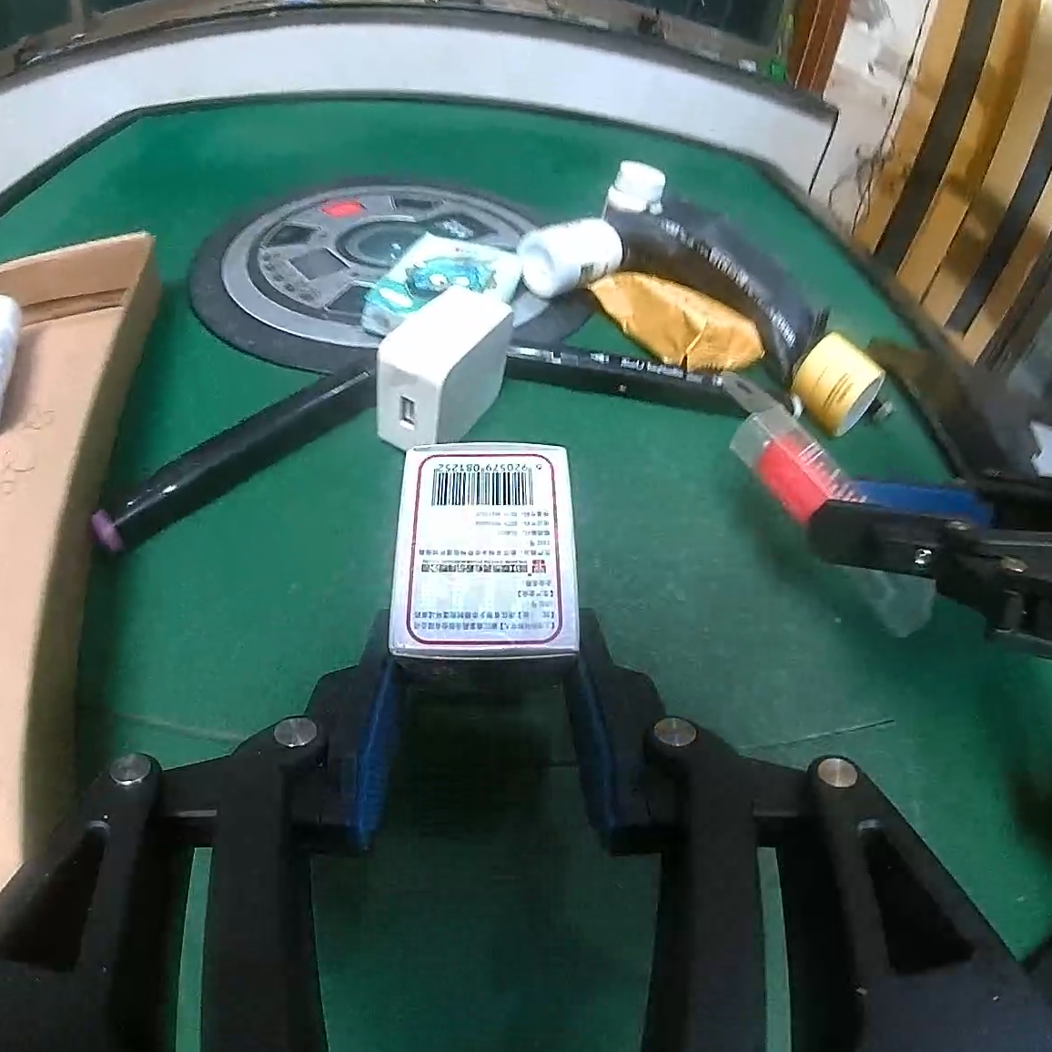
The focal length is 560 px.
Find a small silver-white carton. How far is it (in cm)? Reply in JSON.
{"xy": [485, 548], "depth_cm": 10.3}
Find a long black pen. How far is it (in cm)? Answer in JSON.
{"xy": [632, 377], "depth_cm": 21.8}
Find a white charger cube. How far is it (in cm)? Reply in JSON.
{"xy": [441, 381], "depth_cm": 16.3}
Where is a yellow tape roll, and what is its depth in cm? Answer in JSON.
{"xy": [837, 381], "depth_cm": 21.3}
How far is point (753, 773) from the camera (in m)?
0.07
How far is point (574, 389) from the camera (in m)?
0.22
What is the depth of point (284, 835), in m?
0.05
